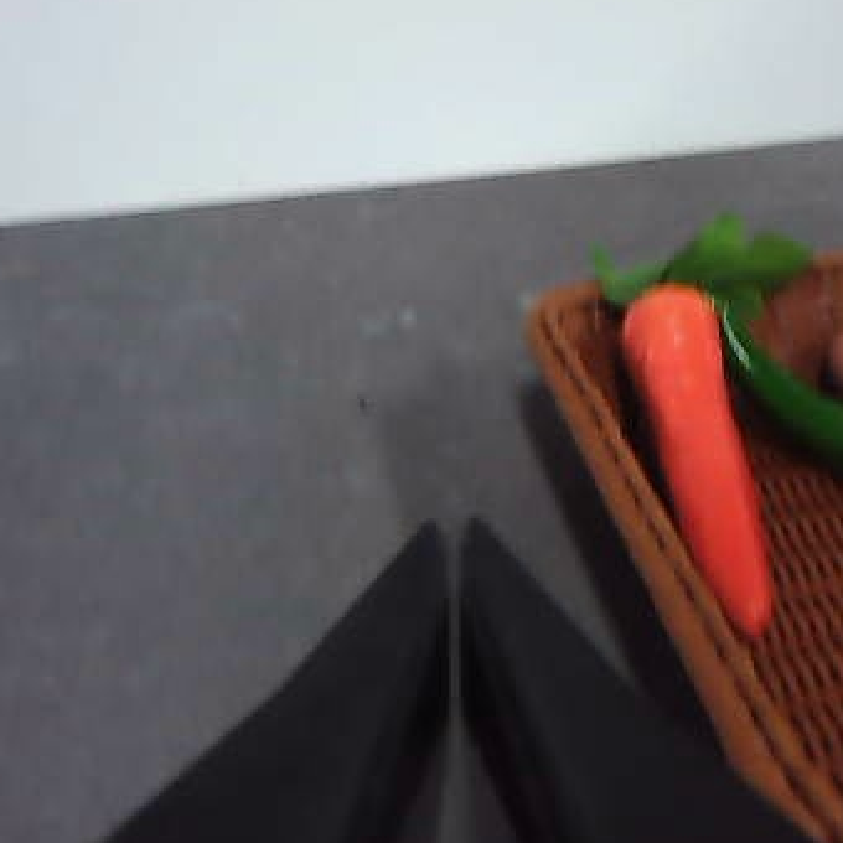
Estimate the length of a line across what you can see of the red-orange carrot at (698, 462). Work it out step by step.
Physical span: about 2.9 cm
Endpoints: (663, 471), (745, 452)
Apparent span = sqrt((745 - 663)^2 + (471 - 452)^2) = 84 px
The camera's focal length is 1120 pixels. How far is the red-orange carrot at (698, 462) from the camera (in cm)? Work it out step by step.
Distance from the camera = focal length * physical span / apparent span = 1120 * 2.9 / 84 = 38.7 cm
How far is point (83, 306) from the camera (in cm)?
61.8
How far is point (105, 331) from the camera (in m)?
0.588
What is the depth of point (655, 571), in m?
0.301
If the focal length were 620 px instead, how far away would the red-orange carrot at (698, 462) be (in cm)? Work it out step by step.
Distance from the camera = focal length * physical span / apparent span = 620 * 2.9 / 84 = 21.4 cm
